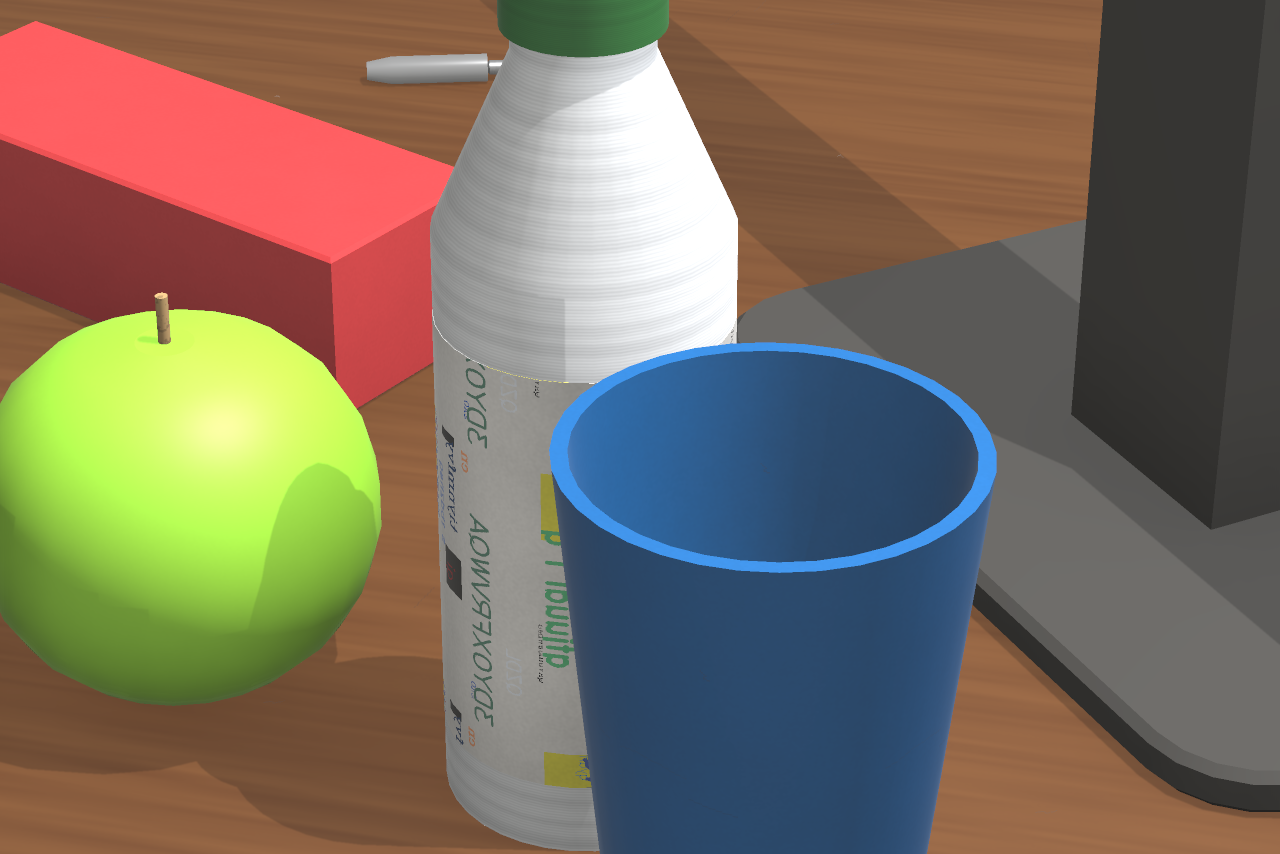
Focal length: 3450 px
From where this photo was taken, how far away is the spot at (279,660)? Tell me briefly.
Answer:
I'd estimate 67.9 cm.
At what distance from the camera does the plug at (432,69) appear? Tell me briefly.
Answer:
The plug at (432,69) sits about 95.4 cm away.
I need to know: is the block at (211,207) nearer the camera than the spot at (702,835) is? (Y/N)
Answer:
N
Distance, the spot at (794,490) to the block at (211,207)? Tell me briefly.
Answer:
Looks like 23.7 cm.
which is nearer, the spot at (835,671) or the spot at (130,364)
Tell me briefly.
Answer:
The spot at (835,671), I think.
